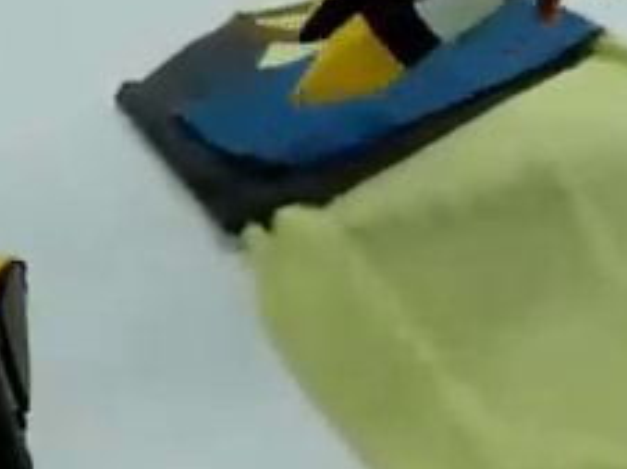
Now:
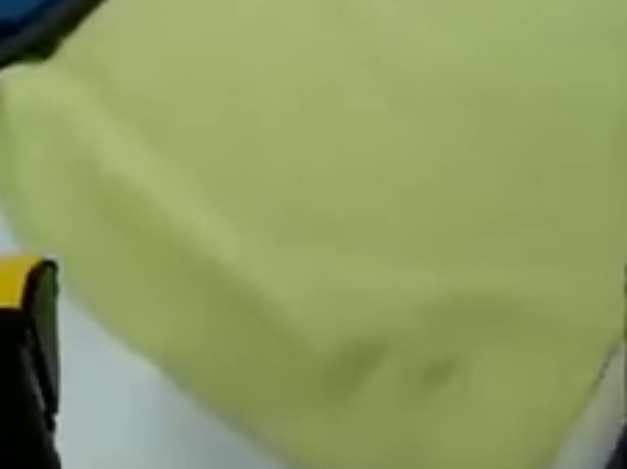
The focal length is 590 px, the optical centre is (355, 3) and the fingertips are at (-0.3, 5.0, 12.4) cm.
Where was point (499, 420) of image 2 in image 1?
out of view
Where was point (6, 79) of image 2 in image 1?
[286, 218]
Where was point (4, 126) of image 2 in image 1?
[279, 257]
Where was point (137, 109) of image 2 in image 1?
[397, 277]
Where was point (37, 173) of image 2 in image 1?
[306, 308]
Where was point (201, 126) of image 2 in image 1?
[449, 304]
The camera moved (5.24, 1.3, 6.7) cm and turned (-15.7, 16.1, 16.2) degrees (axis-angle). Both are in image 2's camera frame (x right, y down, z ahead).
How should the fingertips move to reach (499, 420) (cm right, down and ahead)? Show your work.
In image 1: out of view, so can't triangulate
Depth by eye: about 12.7 cm
Right of the camera: about 3.9 cm
Down from the camera: about 11.3 cm
From the fingertips = (right, down, depth) - fingertips = (3.9, 11.3, 12.7) - (-0.3, 5.0, 12.4) = (4.2, 6.3, 0.3) cm
Would the fingertips close on that exact spot? no
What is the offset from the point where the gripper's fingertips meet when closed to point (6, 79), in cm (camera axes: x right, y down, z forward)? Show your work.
In image 1: (286, 218)
Lens distortion: too large to triangulate
Depth by eye: about 20.6 cm
Right of the camera: about -14.0 cm
Down from the camera: about 3.0 cm
From the fingertips = (right, down, depth) - fingertips = (-14.0, 3.0, 20.6) - (-0.3, 5.0, 12.4) = (-13.7, -2.0, 8.2) cm
Would the fingertips close on that exact spot? no
